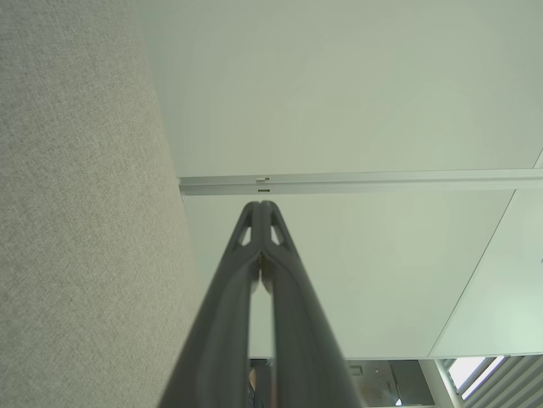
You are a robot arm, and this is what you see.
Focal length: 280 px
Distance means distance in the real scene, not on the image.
how far between point <103, 95> and point <519, 84>
roughly 85.0 cm

Point <103, 95> — depth?
roughly 21.8 cm

Need depth of point <464, 132> from the camera.
roughly 70.3 cm

How far off is point <156, 287> from whoever took this picture?
roughly 31.6 cm

Point <185, 303> closer than point <48, 230>? Answer yes or no.
no

Let me know the depth of point <519, 84>.
roughly 63.8 cm

